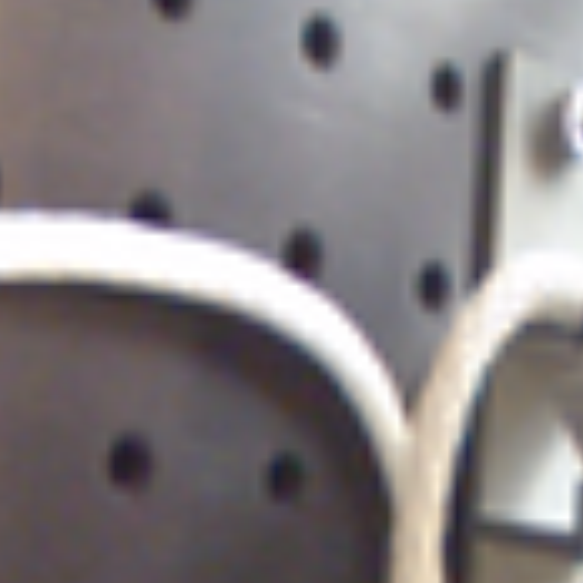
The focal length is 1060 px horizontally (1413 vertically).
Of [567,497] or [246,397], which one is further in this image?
[567,497]

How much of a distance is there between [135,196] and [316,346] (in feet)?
0.097

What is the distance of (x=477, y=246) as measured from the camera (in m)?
0.172

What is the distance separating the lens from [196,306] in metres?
0.145

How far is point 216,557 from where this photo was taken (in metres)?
0.146

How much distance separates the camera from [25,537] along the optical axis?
0.131 metres

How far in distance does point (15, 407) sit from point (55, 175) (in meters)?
0.023

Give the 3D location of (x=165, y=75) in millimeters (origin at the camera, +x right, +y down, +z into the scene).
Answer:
(-17, -22, 143)

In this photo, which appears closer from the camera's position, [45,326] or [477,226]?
[45,326]

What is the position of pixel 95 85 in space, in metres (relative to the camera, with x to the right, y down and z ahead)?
(-0.026, -0.021, 0.138)

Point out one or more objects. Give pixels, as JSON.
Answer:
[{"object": "cable", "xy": [85, 256]}]

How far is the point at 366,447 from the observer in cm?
15.9

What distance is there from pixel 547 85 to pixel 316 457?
64 mm

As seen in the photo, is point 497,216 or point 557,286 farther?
point 497,216

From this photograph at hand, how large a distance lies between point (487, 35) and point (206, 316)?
0.063 m

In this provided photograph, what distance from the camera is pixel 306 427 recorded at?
0.504 feet

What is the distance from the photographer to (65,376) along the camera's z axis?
0.442 feet

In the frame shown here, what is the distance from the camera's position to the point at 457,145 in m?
0.170
